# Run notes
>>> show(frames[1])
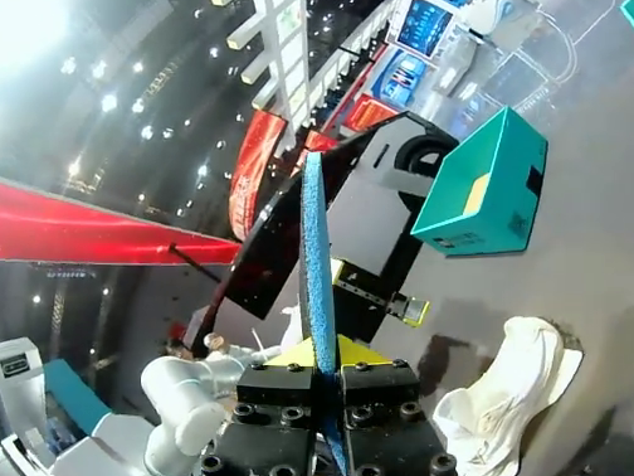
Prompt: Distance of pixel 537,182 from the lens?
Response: The z-distance from the camera to pixel 537,182 is 1.4 feet.

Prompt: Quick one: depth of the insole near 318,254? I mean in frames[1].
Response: The distance from the camera to the insole near 318,254 is 0.3 feet.

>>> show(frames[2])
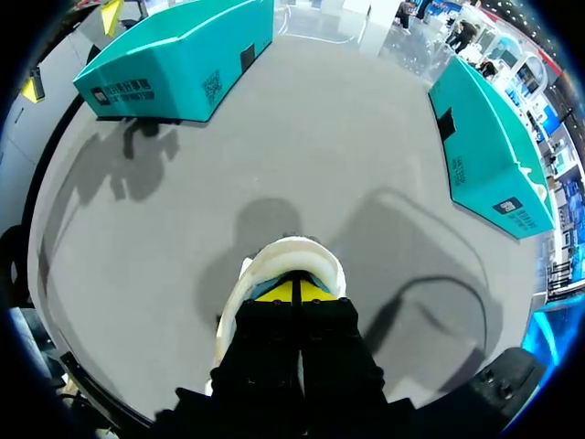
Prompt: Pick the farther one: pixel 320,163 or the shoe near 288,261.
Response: Of pixel 320,163 and the shoe near 288,261, the camera is farther from pixel 320,163.

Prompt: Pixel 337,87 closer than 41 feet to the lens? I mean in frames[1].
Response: Yes

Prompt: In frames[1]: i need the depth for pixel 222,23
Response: From the lens, pixel 222,23 is about 14.6 feet away.

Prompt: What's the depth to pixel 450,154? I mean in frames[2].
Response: The estimated depth of pixel 450,154 from the camera is 0.8 feet.

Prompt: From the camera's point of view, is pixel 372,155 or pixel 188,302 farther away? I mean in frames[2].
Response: When pixel 188,302 and pixel 372,155 are compared by camera distance, the farther is pixel 372,155.

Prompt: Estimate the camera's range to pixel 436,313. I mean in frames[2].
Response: The distance from the camera to pixel 436,313 is 0.6 feet.

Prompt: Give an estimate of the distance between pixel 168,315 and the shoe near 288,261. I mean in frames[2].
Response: The direct distance between pixel 168,315 and the shoe near 288,261 works out to 0.6 feet.

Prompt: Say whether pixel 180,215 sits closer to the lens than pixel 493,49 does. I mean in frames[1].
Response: No

